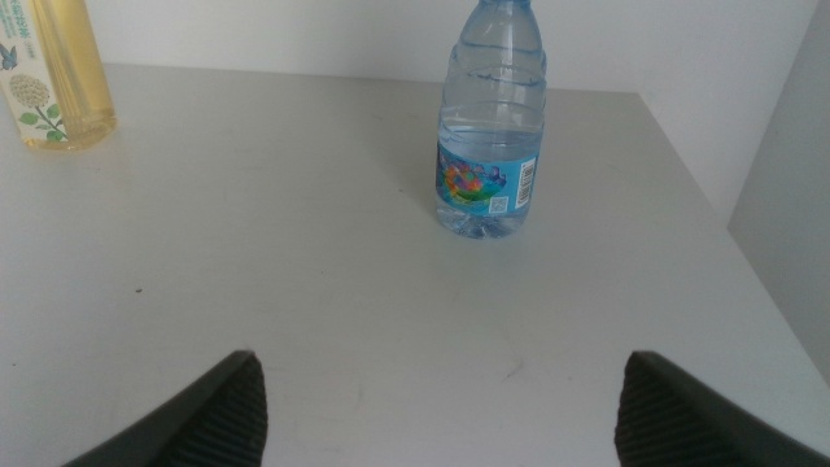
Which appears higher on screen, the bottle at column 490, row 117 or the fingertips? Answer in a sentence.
The bottle at column 490, row 117 is higher in the photo.

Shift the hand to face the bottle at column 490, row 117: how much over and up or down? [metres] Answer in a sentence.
The horizontal and vertical correction to target the bottle at column 490, row 117 is 0.037 m right and 0.016 m up.

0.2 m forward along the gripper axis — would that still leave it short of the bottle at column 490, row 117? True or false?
True.

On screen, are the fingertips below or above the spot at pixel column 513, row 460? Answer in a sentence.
The fingertips appear above the spot at pixel column 513, row 460 in the shot.

